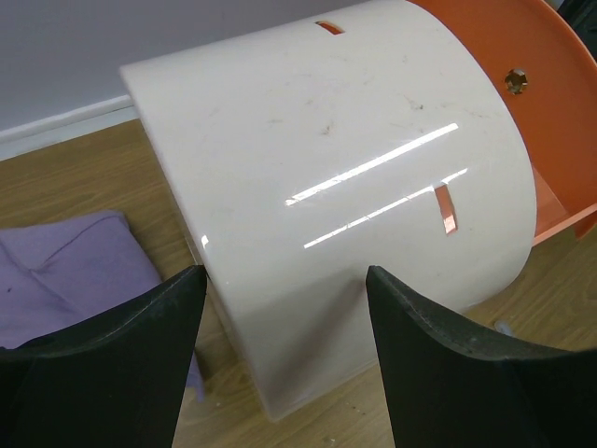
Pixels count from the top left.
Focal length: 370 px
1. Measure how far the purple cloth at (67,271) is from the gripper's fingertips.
Roughly 25.4 centimeters.
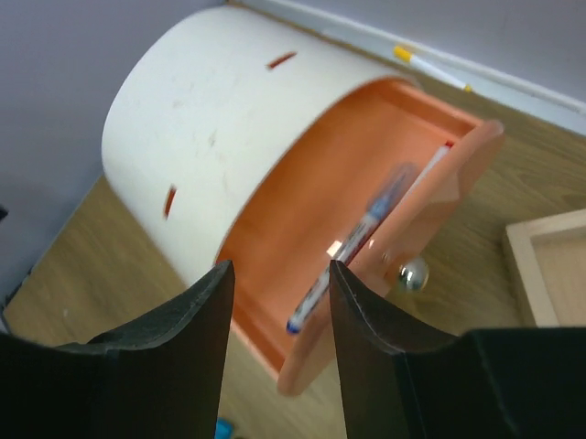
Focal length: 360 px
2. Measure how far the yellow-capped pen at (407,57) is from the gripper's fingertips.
Roughly 42.7 centimeters.
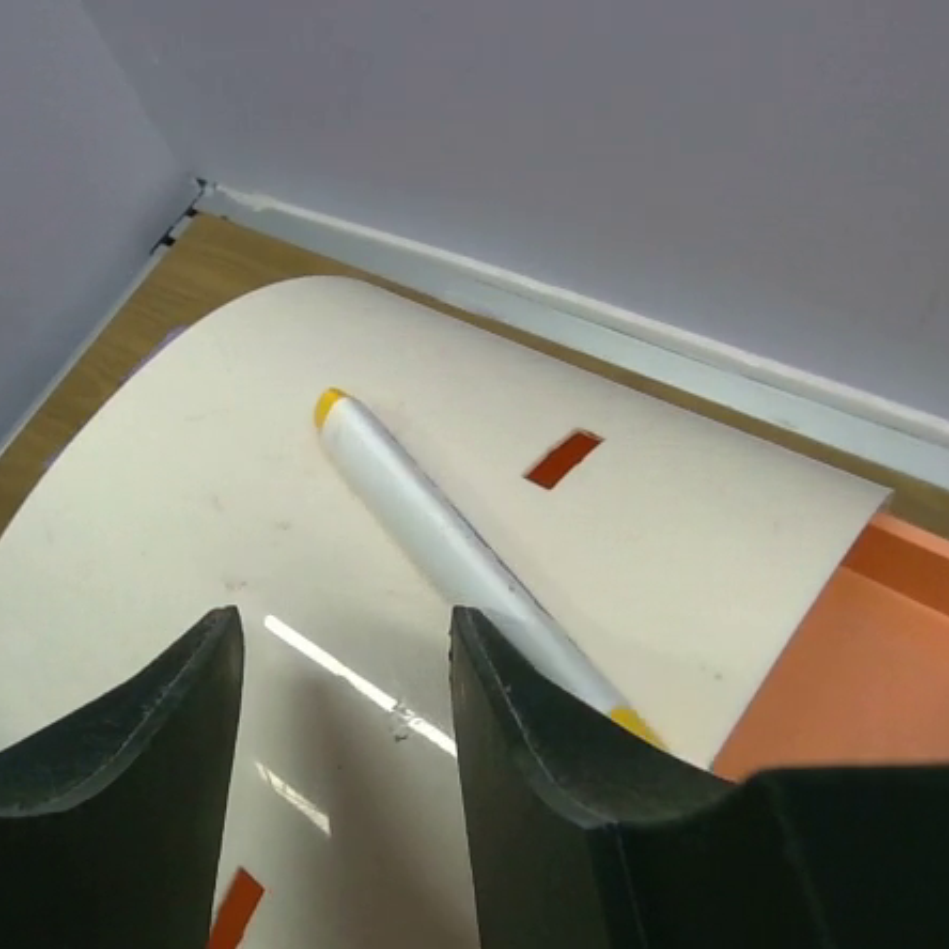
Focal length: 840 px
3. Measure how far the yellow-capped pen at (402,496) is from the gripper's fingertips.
Roughly 3.6 centimeters.
